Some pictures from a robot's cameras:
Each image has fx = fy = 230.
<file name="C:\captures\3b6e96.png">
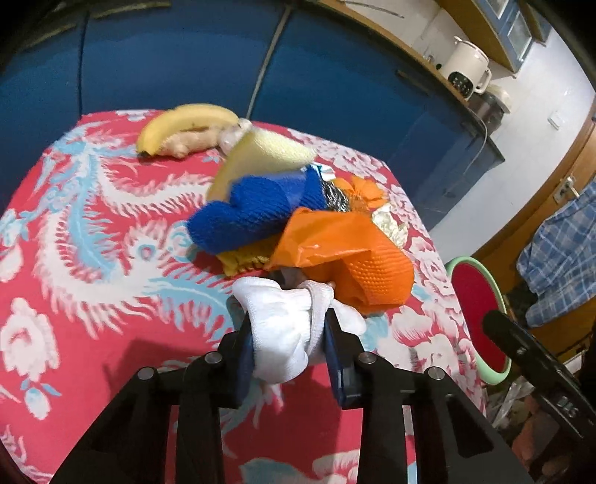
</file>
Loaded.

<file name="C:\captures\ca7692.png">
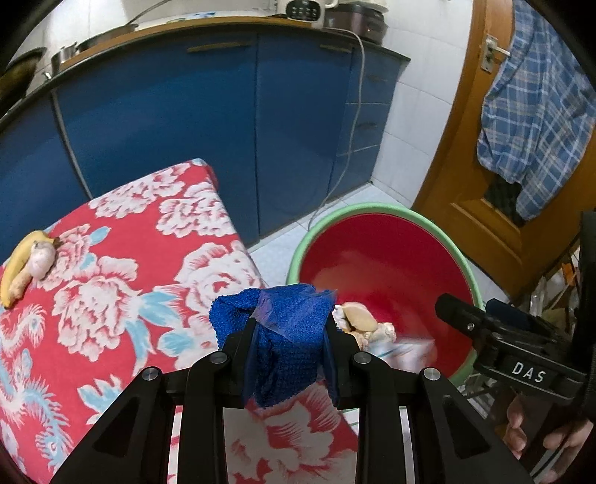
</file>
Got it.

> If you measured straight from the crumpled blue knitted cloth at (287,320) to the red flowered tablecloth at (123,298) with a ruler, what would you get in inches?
6.9
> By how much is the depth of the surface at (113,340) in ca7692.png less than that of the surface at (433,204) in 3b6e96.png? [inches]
33.9
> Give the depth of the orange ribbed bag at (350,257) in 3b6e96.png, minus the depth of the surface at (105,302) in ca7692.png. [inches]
-1.8
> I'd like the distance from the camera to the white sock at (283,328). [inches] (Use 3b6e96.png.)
3.8
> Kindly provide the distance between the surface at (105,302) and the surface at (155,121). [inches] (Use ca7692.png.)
16.0
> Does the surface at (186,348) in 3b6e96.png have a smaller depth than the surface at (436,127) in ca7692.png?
Yes
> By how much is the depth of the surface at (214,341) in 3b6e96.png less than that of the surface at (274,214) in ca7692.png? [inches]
29.5
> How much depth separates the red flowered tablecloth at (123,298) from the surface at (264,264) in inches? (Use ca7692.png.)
27.8
